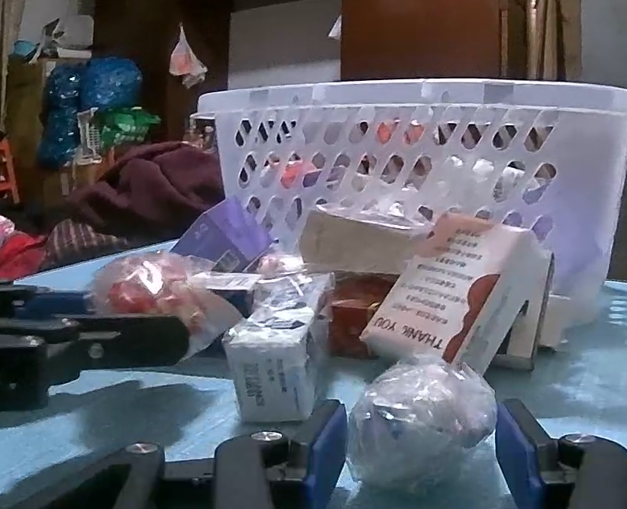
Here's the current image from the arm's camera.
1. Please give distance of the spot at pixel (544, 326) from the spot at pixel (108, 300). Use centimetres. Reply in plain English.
In the real scene, the spot at pixel (544, 326) and the spot at pixel (108, 300) are separated by 19.0cm, point to point.
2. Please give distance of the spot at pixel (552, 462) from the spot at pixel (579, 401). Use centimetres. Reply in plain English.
In the real scene, the spot at pixel (552, 462) and the spot at pixel (579, 401) are separated by 13.0cm, point to point.
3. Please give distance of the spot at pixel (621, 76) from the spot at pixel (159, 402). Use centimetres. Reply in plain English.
In the real scene, the spot at pixel (621, 76) and the spot at pixel (159, 402) are separated by 271.5cm, point to point.
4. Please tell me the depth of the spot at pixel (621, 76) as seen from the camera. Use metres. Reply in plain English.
From where the picture was taken, the spot at pixel (621, 76) is about 2.305m away.
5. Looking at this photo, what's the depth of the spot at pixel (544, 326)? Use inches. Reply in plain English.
The spot at pixel (544, 326) sits 9.7in from the camera.
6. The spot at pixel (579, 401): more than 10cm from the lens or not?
yes
